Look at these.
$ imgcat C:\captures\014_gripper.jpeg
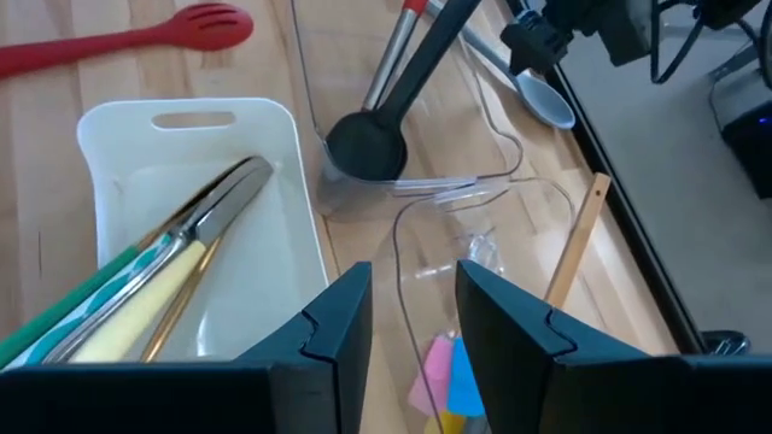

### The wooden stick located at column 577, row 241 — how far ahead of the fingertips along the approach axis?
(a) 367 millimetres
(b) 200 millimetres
b

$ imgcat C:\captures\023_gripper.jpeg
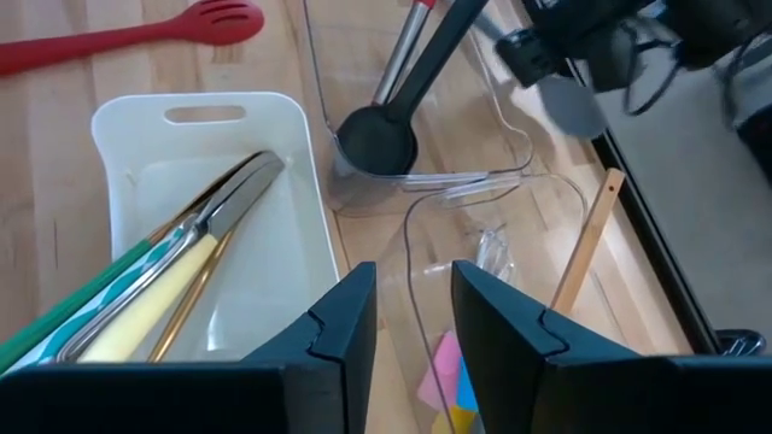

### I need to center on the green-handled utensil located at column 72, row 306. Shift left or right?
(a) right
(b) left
b

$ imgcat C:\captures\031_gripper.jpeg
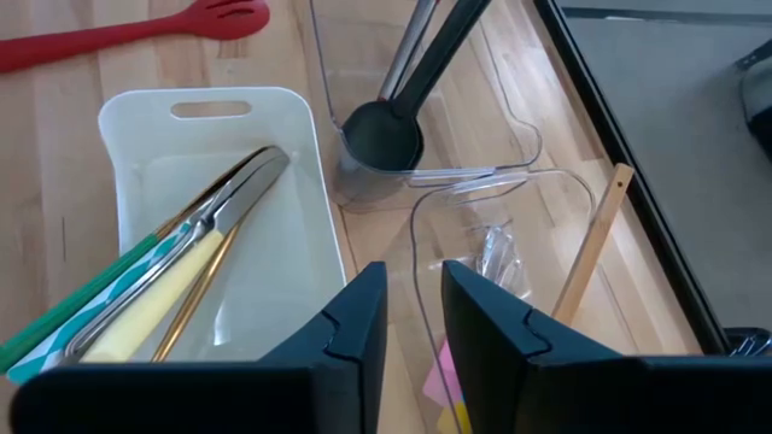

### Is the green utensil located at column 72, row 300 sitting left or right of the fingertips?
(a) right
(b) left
b

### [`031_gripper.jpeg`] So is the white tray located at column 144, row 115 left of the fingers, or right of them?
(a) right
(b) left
b

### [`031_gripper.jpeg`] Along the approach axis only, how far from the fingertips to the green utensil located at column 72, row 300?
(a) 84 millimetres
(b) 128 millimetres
a

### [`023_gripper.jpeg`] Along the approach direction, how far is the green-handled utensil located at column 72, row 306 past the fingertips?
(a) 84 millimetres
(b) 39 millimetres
a

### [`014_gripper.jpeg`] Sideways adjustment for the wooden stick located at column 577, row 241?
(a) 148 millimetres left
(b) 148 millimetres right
b

